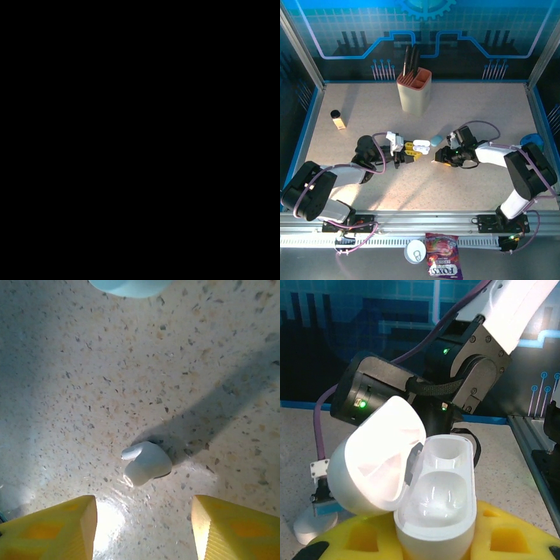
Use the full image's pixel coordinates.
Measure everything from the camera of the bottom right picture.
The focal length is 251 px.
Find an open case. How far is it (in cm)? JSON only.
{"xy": [438, 497], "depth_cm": 7.3}
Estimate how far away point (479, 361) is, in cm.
22.6
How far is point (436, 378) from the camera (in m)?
0.261
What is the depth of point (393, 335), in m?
0.675
